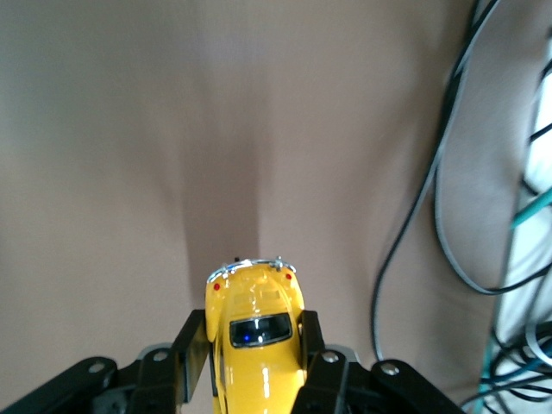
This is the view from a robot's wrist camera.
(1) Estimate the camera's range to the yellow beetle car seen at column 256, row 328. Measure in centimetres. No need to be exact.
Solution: 14 cm
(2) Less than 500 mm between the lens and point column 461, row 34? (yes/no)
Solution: yes
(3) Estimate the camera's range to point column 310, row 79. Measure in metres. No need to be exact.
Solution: 0.20 m
